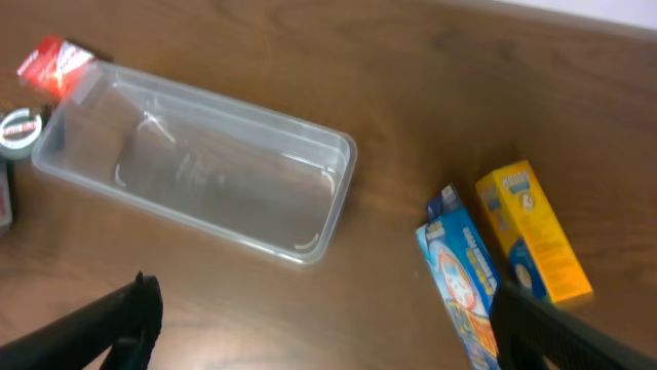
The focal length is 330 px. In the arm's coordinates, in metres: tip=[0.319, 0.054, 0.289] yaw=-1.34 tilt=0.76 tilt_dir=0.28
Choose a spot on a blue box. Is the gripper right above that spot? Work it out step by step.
Blue box: pixel (455, 252)
Going straight down, the gripper lands at: (339, 300)
Gap right in the picture ≈ 0.105 m
Gap up in the picture ≈ 0.041 m
Picture right, in the arm's axes = (cos(yaw), sin(yaw)) = (cos(-1.34), sin(-1.34)) = (0.229, -0.973)
Picture up, in the arm's axes = (-sin(yaw), cos(yaw)) = (0.973, 0.229)
Move = gap right × picture right + gap up × picture up = 0.105 × (0.229, -0.973) + 0.041 × (0.973, 0.229) = (0.064, -0.093) m
Target = tip + move = (0.319, 0.054) + (0.064, -0.093) = (0.383, -0.039) m
Length of the move = √(0.064² + (-0.093)²) = 0.113 m
Lined up (within 0.02 m)? 0.113 ≥ 0.02, so no
